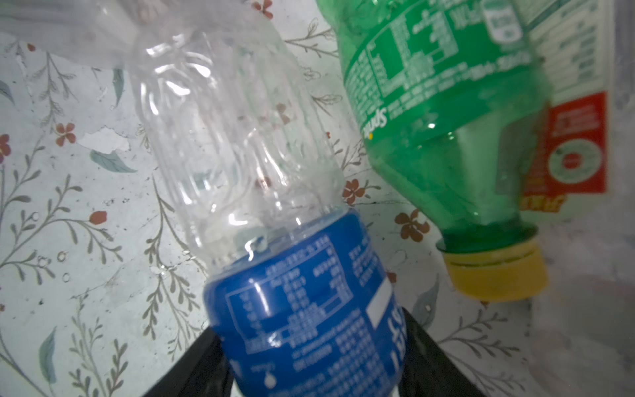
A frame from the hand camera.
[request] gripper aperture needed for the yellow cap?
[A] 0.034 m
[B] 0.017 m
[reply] B
